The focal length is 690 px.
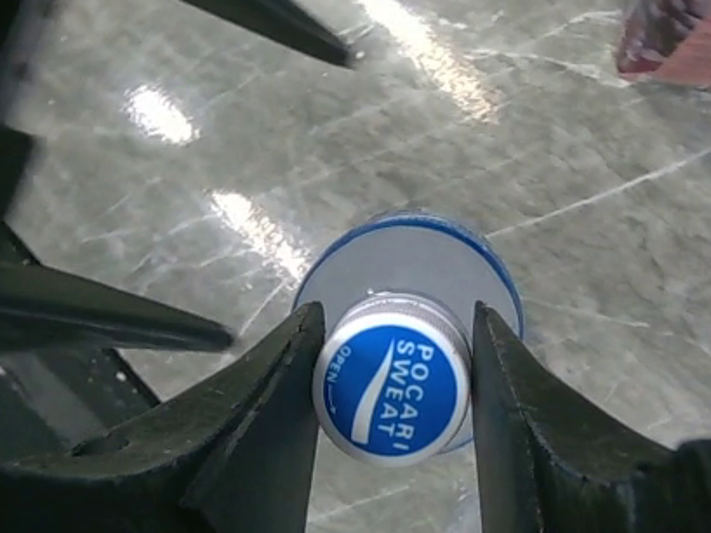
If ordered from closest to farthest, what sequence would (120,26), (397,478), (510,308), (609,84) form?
(510,308), (609,84), (397,478), (120,26)

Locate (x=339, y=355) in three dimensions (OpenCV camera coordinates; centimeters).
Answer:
(-0.3, 1.6, 12.8)

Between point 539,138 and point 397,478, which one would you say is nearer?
point 539,138

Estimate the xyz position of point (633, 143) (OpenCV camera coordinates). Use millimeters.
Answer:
(170, -75, 400)

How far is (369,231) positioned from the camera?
171 millimetres

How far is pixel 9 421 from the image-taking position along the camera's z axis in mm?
493

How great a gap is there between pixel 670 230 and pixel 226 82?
0.30 m

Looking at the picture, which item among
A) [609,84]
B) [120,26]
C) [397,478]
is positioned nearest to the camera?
[609,84]

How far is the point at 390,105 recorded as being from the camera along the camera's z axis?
0.43m

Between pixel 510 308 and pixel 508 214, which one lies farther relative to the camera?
pixel 508 214

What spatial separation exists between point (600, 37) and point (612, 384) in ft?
0.70

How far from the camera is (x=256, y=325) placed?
1.501ft

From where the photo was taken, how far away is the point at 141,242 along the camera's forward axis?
47.3 centimetres

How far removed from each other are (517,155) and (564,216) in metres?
0.05

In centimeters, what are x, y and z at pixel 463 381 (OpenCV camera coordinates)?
(2.0, 2.1, 12.5)

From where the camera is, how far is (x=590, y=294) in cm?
40.9

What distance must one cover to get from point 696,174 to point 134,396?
0.39 metres

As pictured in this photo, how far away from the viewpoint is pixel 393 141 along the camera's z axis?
0.43m

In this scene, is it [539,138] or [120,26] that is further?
[120,26]

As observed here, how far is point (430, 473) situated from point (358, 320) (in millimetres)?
334

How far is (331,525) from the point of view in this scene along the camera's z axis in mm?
451

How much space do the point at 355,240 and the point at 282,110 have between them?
297mm

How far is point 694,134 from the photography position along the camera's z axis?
1.285ft
